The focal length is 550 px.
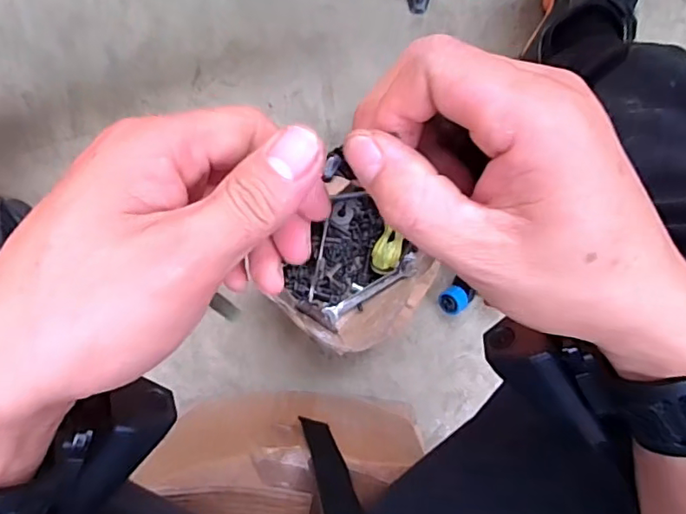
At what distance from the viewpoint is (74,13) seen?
0.625m

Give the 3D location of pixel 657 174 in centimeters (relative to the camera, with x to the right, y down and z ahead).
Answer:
(21.9, -5.7, 37.3)

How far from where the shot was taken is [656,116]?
1.383 ft

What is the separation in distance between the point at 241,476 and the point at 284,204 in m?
0.395

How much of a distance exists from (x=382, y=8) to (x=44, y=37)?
390mm

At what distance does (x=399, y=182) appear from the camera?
17.3cm

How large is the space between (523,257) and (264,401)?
0.516 m

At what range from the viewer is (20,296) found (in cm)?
15.1

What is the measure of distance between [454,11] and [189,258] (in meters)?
0.604

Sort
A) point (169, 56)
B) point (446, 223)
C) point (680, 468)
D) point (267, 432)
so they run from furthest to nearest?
1. point (169, 56)
2. point (267, 432)
3. point (680, 468)
4. point (446, 223)

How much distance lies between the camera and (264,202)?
0.169 metres

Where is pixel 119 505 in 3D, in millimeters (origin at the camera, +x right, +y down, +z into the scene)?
(-138, 153, 352)

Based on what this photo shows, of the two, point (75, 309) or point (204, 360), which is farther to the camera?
point (204, 360)

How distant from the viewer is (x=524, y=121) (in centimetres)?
15.4

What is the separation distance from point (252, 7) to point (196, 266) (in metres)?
0.572

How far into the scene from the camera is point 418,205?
6.74 inches

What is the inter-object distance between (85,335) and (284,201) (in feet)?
0.220

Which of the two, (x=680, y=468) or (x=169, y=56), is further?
(x=169, y=56)

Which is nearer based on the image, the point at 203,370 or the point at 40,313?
the point at 40,313

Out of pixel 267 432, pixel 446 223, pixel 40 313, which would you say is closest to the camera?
pixel 40 313

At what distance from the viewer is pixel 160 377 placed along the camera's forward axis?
68.2 cm

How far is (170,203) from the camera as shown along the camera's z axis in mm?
169

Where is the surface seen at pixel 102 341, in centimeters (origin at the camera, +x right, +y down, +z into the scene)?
(-6.5, 2.2, 15.1)
